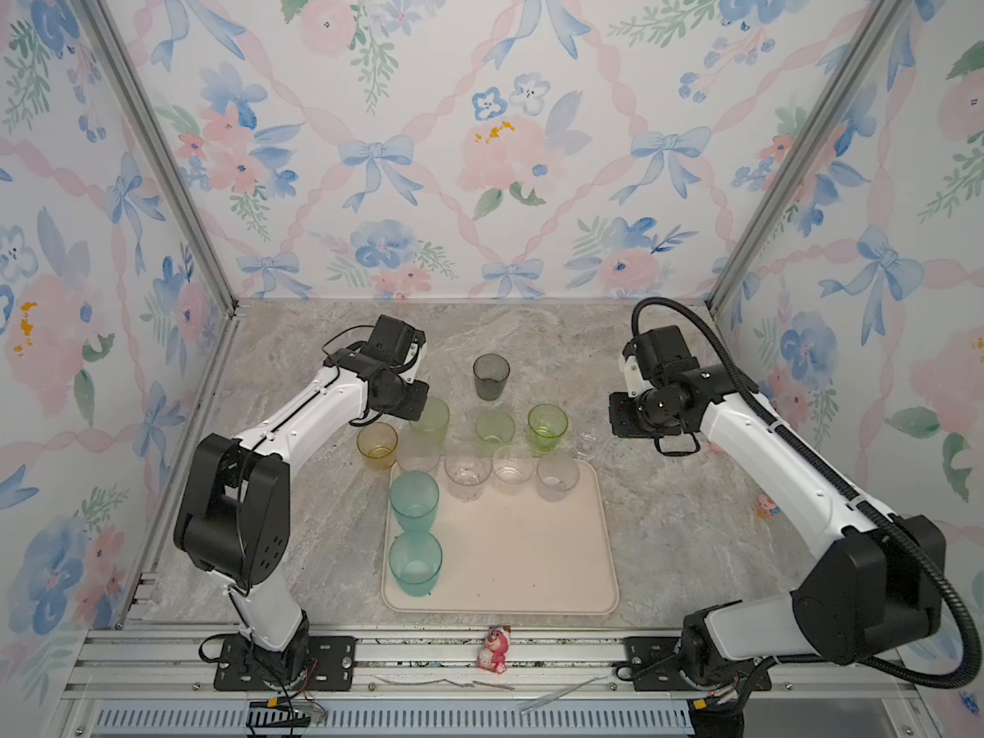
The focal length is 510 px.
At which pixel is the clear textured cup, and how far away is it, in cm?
(513, 466), 95.0 cm
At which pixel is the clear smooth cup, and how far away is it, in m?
(467, 468), 0.955 m
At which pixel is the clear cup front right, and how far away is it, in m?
(593, 438), 0.999 m
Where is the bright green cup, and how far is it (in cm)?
(547, 424), 101.8 cm
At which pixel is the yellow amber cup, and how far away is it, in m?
(377, 442), 0.994 m
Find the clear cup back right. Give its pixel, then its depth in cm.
(568, 393), 108.4 cm
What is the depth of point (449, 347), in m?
1.17
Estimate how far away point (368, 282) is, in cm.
124.6
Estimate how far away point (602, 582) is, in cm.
83.0
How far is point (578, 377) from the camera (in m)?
1.12
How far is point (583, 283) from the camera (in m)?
1.26
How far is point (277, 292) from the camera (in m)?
1.27
